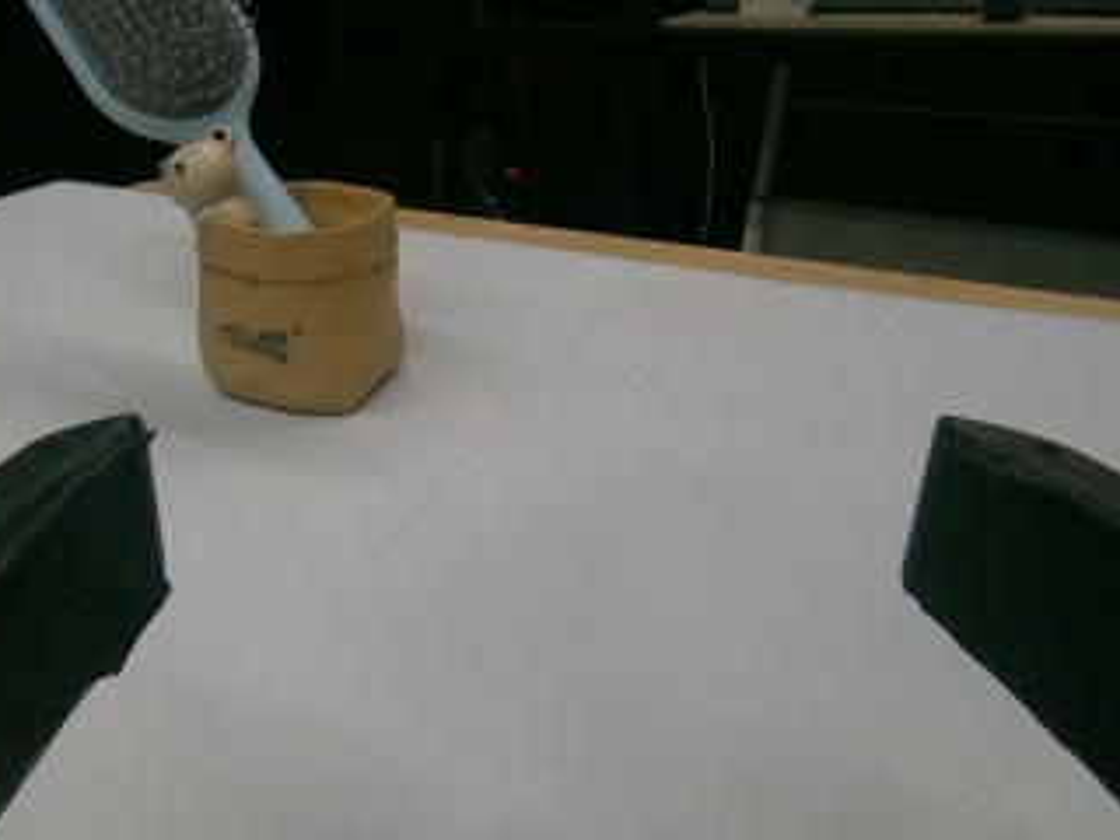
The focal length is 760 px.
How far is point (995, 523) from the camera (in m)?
0.08
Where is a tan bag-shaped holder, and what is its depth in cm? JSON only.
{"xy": [302, 334], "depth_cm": 28.6}
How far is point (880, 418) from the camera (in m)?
0.29
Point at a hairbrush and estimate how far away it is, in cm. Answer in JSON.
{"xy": [162, 61], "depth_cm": 28.7}
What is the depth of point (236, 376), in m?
0.30
